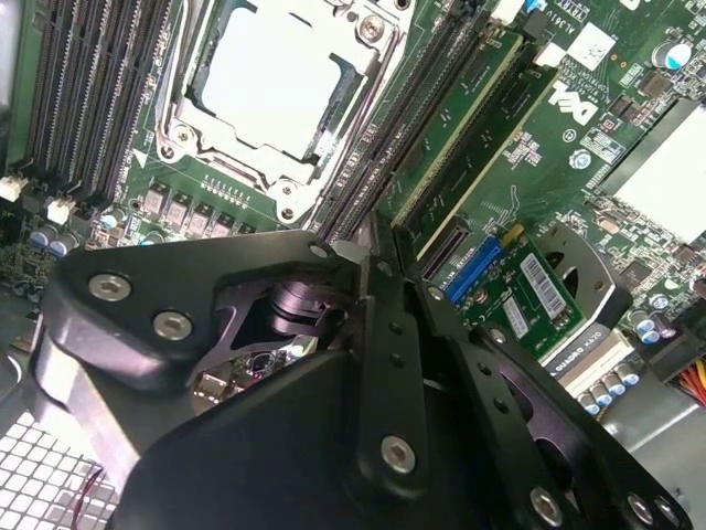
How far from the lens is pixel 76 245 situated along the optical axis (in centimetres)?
21.0

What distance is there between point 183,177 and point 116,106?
0.120 ft

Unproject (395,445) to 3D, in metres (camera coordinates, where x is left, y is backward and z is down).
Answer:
(-0.007, -0.067, 0.028)

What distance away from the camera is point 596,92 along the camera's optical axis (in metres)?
0.163

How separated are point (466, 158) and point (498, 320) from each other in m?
0.063

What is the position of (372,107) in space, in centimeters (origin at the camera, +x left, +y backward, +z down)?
(-0.8, -16.8, -5.9)

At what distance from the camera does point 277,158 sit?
6.95 inches

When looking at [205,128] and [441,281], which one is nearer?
[205,128]

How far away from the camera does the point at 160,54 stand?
6.40 inches

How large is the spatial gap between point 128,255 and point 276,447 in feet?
0.149

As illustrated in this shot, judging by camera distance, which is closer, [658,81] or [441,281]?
[658,81]

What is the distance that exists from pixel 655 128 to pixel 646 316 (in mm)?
92

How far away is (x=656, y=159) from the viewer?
0.537 feet

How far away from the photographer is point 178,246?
0.091m

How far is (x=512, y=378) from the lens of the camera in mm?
114

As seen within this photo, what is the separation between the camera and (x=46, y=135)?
180 millimetres

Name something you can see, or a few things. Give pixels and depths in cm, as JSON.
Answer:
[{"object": "white latch", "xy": [546, 50], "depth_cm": 13.8}]

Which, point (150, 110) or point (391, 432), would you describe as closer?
point (391, 432)
